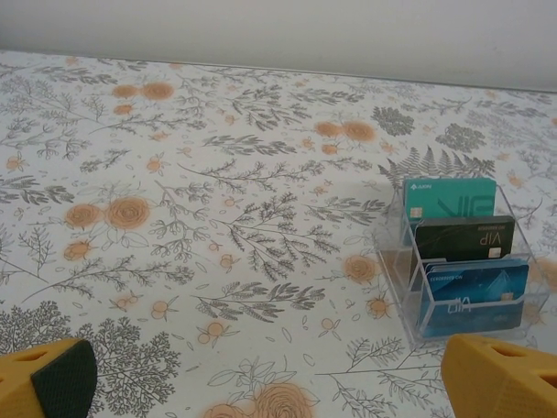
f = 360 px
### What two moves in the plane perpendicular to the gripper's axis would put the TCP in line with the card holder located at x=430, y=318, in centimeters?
right by 12.8 cm, down by 11.5 cm

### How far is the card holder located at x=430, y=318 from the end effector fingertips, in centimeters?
22.8 cm

